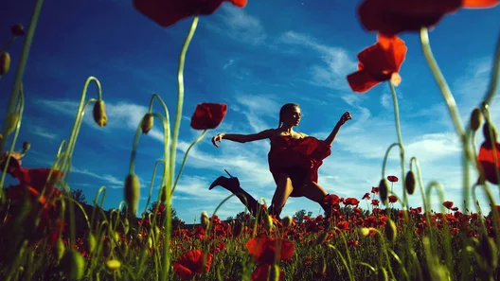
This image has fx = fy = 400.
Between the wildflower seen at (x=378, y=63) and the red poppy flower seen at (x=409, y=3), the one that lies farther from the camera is the wildflower.
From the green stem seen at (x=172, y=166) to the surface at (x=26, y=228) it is 11.3 centimeters.
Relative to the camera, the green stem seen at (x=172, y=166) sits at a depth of 31.7 centimeters.
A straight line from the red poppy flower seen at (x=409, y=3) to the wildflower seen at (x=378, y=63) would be 15.1 centimeters long.
